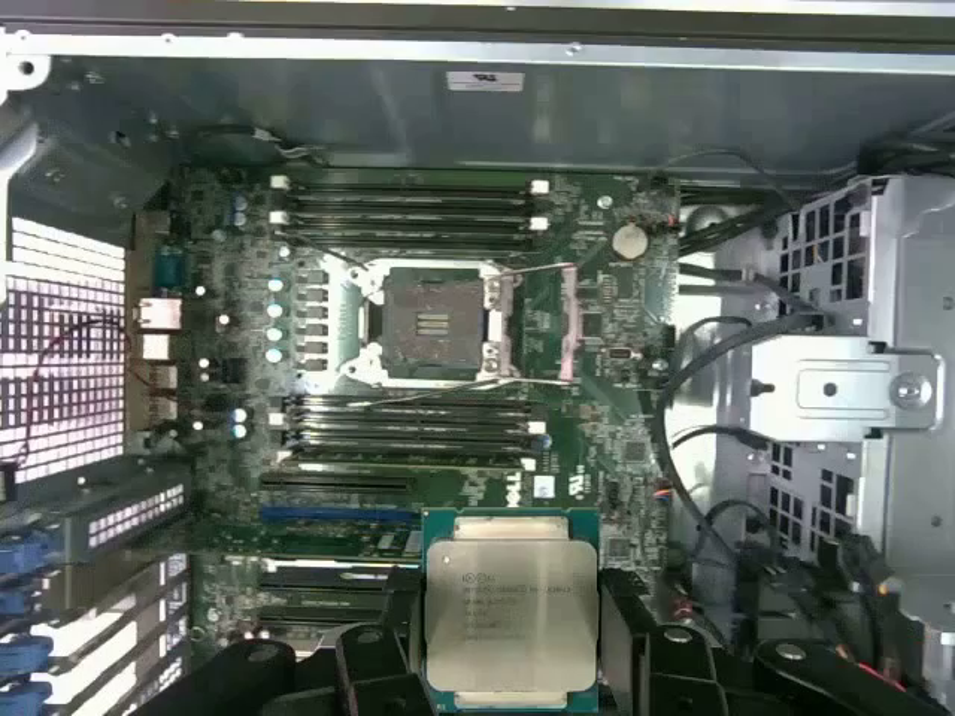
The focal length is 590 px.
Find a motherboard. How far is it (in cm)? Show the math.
Pixel: (409, 342)
Endpoints: (176, 409), (649, 409)
Apparent size = 649 - 176 = 473 px
True size ≈ 27.6 cm
Distance from the camera = focal length · true size / apparent size = 590 · 27.6 / 473 = 34.4 cm
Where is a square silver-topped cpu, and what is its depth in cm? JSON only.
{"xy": [512, 607], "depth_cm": 14.2}
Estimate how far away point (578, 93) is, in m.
0.24
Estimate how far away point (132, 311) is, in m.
0.31
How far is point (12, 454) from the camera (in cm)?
23.1
